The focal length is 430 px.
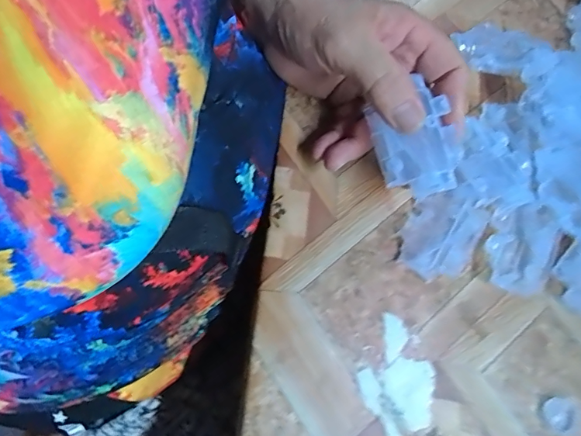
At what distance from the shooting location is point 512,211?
31.1 cm

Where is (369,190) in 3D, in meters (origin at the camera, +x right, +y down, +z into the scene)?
(0.053, -0.020, 0.312)

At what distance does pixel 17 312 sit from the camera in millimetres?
151

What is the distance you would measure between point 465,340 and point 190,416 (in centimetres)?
23.0

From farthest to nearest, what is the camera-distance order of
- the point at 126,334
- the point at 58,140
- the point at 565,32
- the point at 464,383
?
the point at 565,32 → the point at 464,383 → the point at 126,334 → the point at 58,140

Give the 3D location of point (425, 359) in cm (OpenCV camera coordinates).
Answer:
(8.2, 8.8, 29.0)

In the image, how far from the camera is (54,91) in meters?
0.13

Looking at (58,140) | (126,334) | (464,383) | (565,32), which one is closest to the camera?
(58,140)

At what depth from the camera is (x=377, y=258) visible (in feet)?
0.98

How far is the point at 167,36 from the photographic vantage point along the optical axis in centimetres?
16.4

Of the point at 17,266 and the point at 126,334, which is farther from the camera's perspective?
the point at 126,334

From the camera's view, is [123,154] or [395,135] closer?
[123,154]

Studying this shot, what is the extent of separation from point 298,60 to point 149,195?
15.1 centimetres

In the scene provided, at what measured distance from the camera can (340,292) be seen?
0.29 m

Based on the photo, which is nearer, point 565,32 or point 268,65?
point 268,65

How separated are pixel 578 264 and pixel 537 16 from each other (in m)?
0.20

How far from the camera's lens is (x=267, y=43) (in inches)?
11.20

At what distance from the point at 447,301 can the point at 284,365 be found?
11.5 cm

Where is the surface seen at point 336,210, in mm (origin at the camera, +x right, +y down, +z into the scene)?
(29, -6, 303)

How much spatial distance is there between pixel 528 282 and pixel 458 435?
10.7cm

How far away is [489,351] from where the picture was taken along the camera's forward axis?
0.30 meters

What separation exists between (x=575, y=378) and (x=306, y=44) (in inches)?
10.51

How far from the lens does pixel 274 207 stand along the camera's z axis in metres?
0.30
